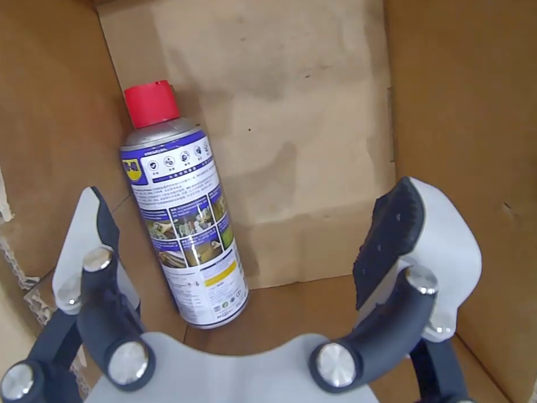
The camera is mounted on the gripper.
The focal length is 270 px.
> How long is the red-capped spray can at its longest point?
Roughly 19.3 centimetres.
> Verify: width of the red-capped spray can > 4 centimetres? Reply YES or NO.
YES.
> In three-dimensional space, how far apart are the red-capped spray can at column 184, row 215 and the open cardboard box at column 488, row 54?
Roughly 19.5 centimetres.
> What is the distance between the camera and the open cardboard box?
Roughly 12.4 centimetres.
